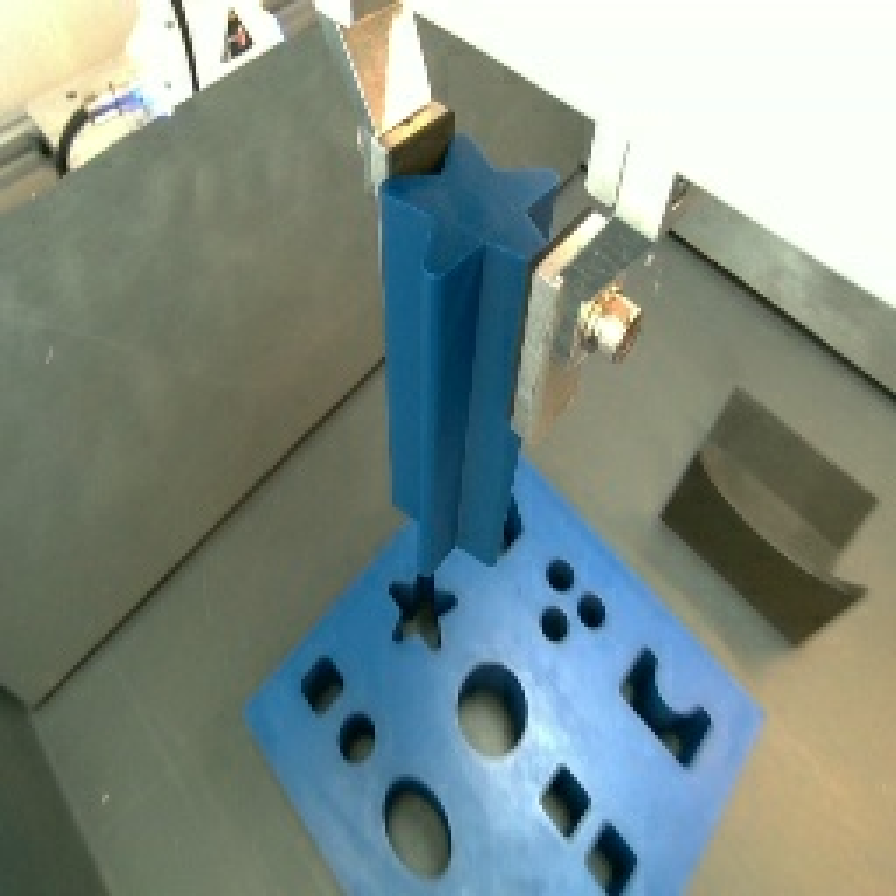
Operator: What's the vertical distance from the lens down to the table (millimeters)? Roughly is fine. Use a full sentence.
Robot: The lens's height over the table is 393 mm.
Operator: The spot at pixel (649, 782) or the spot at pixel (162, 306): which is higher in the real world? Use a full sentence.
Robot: Of the spot at pixel (649, 782) and the spot at pixel (162, 306), the spot at pixel (162, 306) is higher.
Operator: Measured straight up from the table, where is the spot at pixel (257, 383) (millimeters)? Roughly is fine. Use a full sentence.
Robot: Measured up from the table, the spot at pixel (257, 383) is at 45 mm.
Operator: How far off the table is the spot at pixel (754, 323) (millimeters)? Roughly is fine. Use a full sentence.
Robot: The spot at pixel (754, 323) is 0 mm above the table.
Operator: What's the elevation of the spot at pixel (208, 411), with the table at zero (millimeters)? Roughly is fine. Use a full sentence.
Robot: Measured up from the table, the spot at pixel (208, 411) is at 52 mm.
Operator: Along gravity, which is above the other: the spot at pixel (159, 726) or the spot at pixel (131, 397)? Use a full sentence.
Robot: Of the spot at pixel (159, 726) and the spot at pixel (131, 397), the spot at pixel (131, 397) is higher.
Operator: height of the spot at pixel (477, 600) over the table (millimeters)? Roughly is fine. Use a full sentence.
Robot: The spot at pixel (477, 600) is 50 mm above the table.
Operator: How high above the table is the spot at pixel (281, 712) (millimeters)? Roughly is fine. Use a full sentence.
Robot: Measured up from the table, the spot at pixel (281, 712) is at 49 mm.
